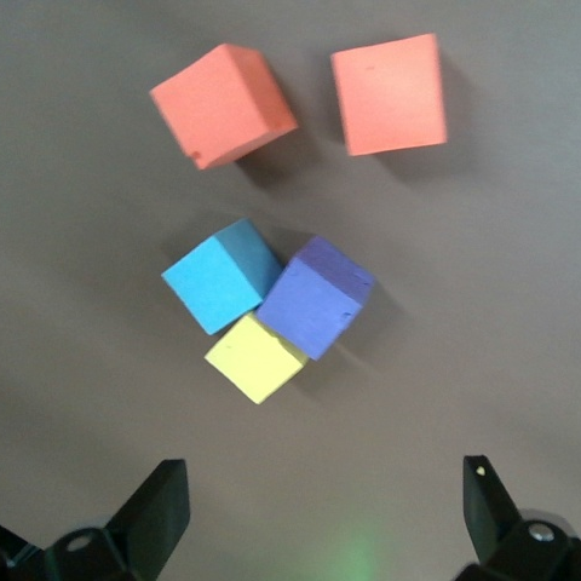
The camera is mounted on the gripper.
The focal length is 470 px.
The light blue block at column 229, row 272 has a width of 80 mm.
The camera depth at the orange block at column 224, row 108 is 305 mm.
